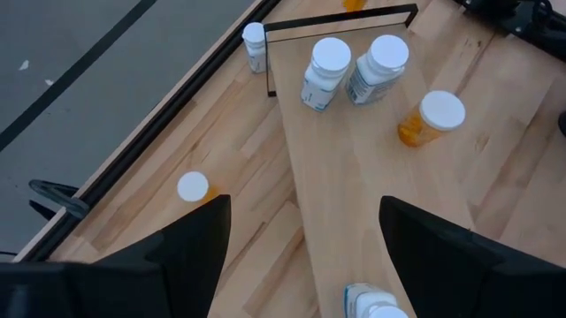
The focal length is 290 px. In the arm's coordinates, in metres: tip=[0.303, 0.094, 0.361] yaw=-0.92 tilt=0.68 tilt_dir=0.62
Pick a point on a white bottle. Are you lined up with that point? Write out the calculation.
White bottle: at (327, 69)
Spot straight below the gripper: (287, 247)
Gap right in the image ≈ 0.035 m
Gap up in the image ≈ 0.161 m
Image right, in the arm's axes = (cos(yaw), sin(yaw)) = (cos(-0.92), sin(-0.92)) = (0.606, -0.796)
Image up, in the arm's axes = (-sin(yaw), cos(yaw)) = (0.796, 0.606)
Move = gap right * image right + gap up * image up = 0.035 * (0.606, -0.796) + 0.161 * (0.796, 0.606) = (0.149, 0.070) m
New position = tip + move = (0.303, 0.094) + (0.149, 0.070) = (0.452, 0.164) m
Distance to move = sqrt(0.149^2 + 0.070^2) = 0.165 m
Lined up (within 0.02 m)? 0.165 >= 0.02, so no
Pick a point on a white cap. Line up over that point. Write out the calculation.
White cap: at (191, 185)
Spot straight below the gripper: (287, 247)
Gap right in the image ≈ -0.141 m
Gap up in the image ≈ 0.084 m
Image right, in the arm's axes = (cos(yaw), sin(yaw)) = (cos(-0.92), sin(-0.92)) = (0.606, -0.796)
Image up, in the arm's axes = (-sin(yaw), cos(yaw)) = (0.796, 0.606)
Move = gap right * image right + gap up * image up = -0.141 * (0.606, -0.796) + 0.084 * (0.796, 0.606) = (-0.019, 0.163) m
New position = tip + move = (0.303, 0.094) + (-0.019, 0.163) = (0.284, 0.257) m
Distance to move = sqrt((-0.019)^2 + 0.163^2) = 0.164 m
Lined up before moving (within 0.02 m)? 0.164 >= 0.02, so no
